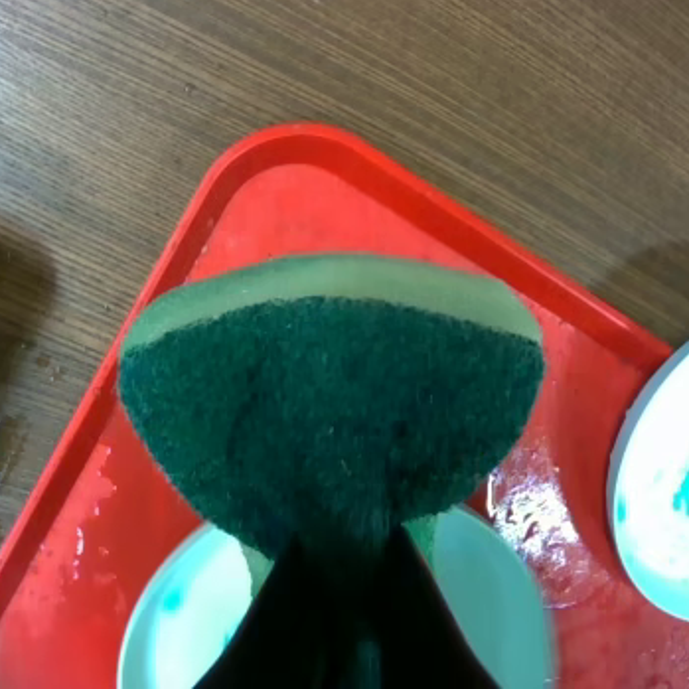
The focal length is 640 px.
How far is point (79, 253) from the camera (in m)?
0.26
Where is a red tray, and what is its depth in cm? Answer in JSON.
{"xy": [303, 192], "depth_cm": 27.6}
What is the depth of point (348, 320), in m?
0.08
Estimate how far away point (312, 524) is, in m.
0.08
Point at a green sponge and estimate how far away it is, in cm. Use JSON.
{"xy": [334, 372], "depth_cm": 8.0}
